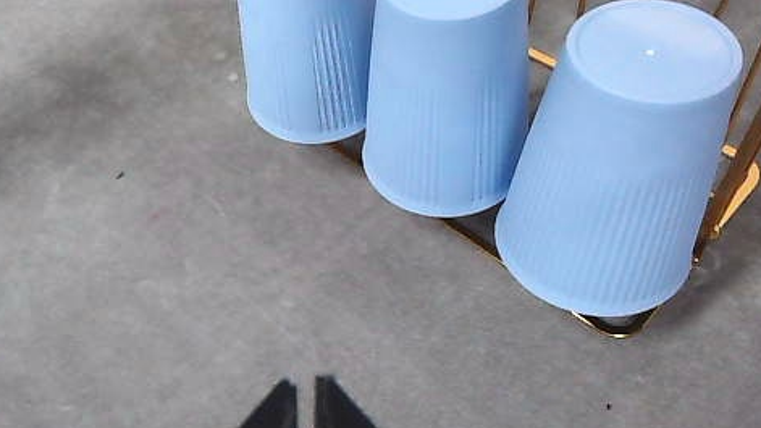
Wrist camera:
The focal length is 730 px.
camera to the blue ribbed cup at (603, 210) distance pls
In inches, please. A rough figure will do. About 10 inches
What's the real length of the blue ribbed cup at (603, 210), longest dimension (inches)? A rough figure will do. About 4 inches
